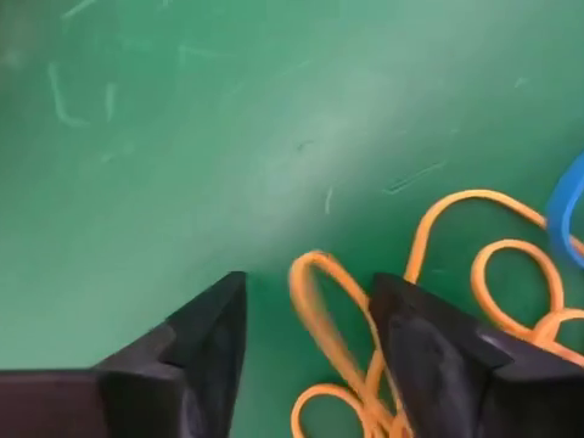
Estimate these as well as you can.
Checking the surface at (500, 96) against the surface at (37, 385), the farther from the camera turns out to be the surface at (500, 96).
The Euclidean distance from the surface at (386, 280) to the surface at (424, 297) measures 1.4cm.
The surface at (386, 280) sits 10.0cm from the camera.
The distance from the camera to the surface at (290, 152) is 11.0cm.
From the viewpoint of this photo, the surface at (424, 297) is 8.8cm away.
From where the picture was taken, the surface at (461, 161) is about 10.4cm away.
